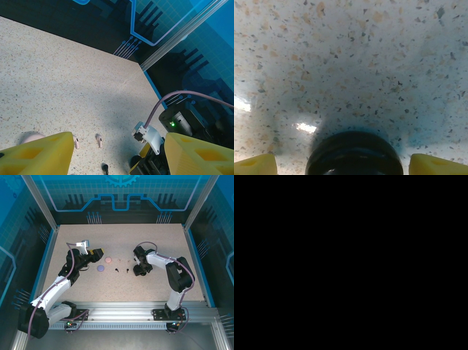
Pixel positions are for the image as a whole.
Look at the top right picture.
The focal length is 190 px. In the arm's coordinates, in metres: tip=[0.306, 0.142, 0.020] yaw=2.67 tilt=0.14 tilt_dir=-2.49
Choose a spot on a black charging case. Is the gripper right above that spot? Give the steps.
Black charging case: at (353, 168)
Going straight down, the gripper lands at: (342, 162)
Error right in the image ≈ 0.005 m
Error up in the image ≈ 0.006 m, after correcting for the viewing angle (in raw pixels, the point is below the landing spot)
Image right, in the arm's axes = (cos(yaw), sin(yaw)) = (cos(2.67), sin(2.67)) = (-0.891, 0.454)
Image up, in the arm's axes = (-sin(yaw), cos(yaw)) = (-0.454, -0.891)
Move = error right × image right + error up × image up = 0.005 × (-0.891, 0.454) + 0.006 × (-0.454, -0.891) = (-0.007, -0.003) m
Target = tip + move = (0.306, 0.142) + (-0.007, -0.003) = (0.299, 0.139) m
Distance to move = √((-0.007)² + (-0.003)²) = 0.008 m
Lined up (within 0.02 m)? 0.008 < 0.02, so yes
